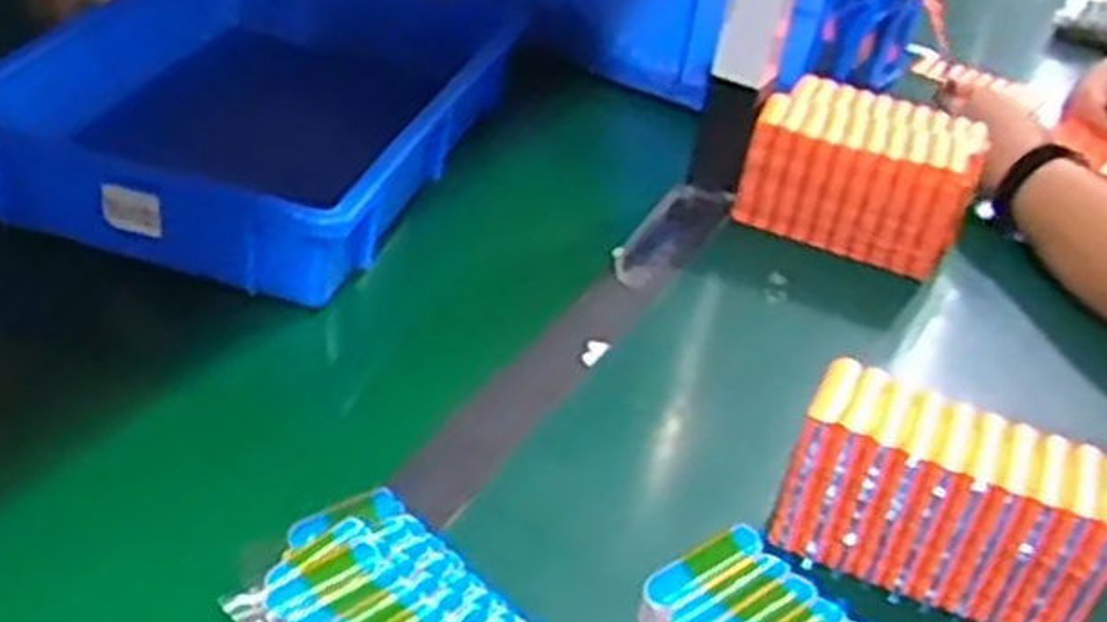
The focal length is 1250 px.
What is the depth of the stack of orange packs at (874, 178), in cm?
99.2
